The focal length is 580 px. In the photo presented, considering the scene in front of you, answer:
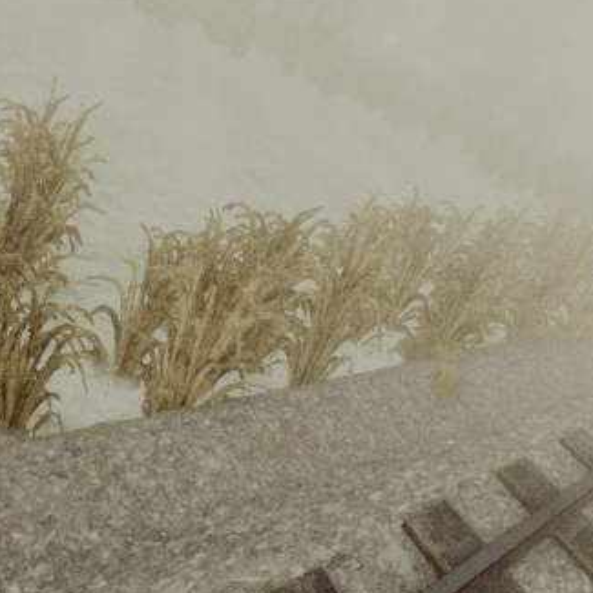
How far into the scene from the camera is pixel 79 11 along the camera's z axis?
16.7m

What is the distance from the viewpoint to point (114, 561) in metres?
3.36

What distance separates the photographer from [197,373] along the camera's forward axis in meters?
4.70

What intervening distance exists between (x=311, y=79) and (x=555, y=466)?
58.7 feet

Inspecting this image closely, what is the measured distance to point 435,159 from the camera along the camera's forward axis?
19.8m

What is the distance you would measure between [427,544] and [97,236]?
551 centimetres

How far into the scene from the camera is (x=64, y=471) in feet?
12.1

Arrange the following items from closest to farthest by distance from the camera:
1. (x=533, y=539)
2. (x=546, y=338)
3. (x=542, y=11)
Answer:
(x=533, y=539)
(x=546, y=338)
(x=542, y=11)

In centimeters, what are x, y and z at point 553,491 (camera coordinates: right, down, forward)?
(211, 155, 487)

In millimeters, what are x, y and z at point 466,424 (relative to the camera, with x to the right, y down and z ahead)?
(1608, 1151, 5576)

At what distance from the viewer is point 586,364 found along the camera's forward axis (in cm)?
794

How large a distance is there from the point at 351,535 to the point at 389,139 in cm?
1730

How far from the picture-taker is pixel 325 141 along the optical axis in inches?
626

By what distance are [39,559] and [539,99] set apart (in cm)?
3401

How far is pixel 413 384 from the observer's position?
5770 millimetres

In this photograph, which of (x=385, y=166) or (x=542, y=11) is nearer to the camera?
(x=385, y=166)

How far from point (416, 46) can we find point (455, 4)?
770 inches

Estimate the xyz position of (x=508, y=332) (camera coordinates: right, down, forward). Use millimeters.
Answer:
(3190, 513, 8631)

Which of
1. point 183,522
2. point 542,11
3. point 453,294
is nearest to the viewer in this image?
point 183,522

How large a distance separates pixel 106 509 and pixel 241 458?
927 millimetres

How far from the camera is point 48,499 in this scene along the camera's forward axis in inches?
138

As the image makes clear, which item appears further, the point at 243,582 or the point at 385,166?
the point at 385,166
